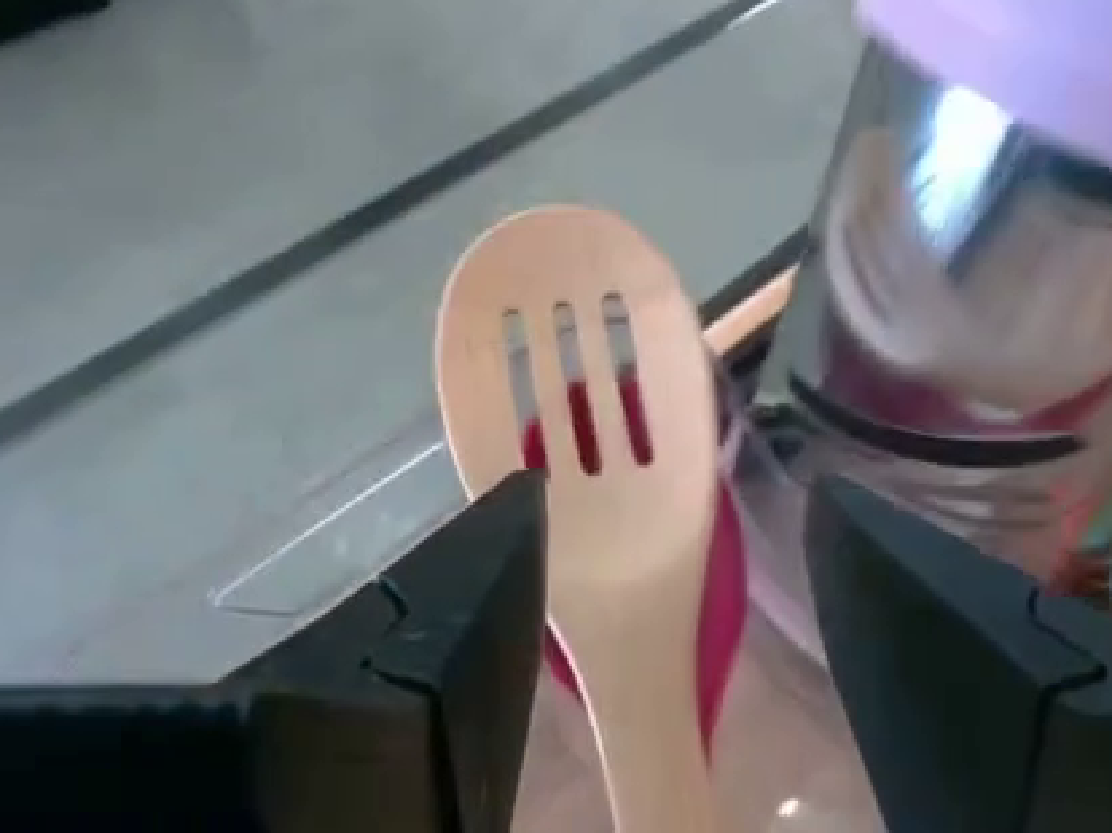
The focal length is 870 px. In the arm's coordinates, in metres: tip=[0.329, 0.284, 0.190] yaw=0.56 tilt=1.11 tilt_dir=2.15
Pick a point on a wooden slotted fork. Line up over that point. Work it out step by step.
Wooden slotted fork: pixel (570, 390)
Spot straight below the gripper: (674, 761)
Offset right in the image ≈ -0.021 m
Offset up in the image ≈ 0.069 m
Image right, in the arm's axes = (cos(yaw), sin(yaw)) = (cos(0.56), sin(0.56)) = (0.847, 0.531)
Image up, in the arm's axes = (-sin(yaw), cos(yaw)) = (-0.531, 0.847)
Move = offset right × image right + offset up × image up = -0.021 × (0.847, 0.531) + 0.069 × (-0.531, 0.847) = (-0.054, 0.047) m
Goal = tip + move = (0.329, 0.284) + (-0.054, 0.047) = (0.275, 0.331) m
Distance to move = √((-0.054)² + 0.047²) = 0.072 m
Lined up before the move (within 0.02 m)? 0.072 ≥ 0.02, so no
